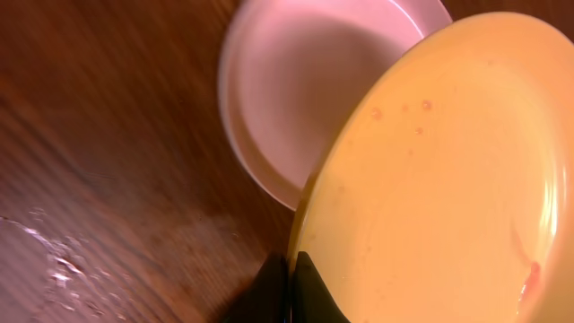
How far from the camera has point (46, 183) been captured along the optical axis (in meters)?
0.18

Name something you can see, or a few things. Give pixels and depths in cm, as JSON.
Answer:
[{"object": "white plate", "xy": [306, 81], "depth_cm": 21.7}]

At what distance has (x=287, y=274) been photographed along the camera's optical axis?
0.09 metres

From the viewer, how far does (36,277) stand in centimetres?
18.7

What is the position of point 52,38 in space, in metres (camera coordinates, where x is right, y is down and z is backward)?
(-0.141, -0.074, -0.172)

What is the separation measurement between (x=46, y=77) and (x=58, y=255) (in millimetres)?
113

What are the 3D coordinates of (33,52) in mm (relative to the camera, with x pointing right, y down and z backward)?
(-151, -65, -171)

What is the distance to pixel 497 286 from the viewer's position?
0.15 metres

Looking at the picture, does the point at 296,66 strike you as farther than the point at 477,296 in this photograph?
Yes

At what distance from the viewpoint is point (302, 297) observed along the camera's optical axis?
6.5 centimetres

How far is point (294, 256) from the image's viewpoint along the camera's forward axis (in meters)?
0.09

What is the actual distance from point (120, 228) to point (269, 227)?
105 millimetres

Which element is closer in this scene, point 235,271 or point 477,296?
point 477,296

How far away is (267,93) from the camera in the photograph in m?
0.21

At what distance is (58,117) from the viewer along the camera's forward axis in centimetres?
17.9

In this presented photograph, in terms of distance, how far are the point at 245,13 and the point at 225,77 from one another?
0.143ft

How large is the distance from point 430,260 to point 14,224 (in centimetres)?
23.9

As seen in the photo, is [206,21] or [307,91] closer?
[206,21]
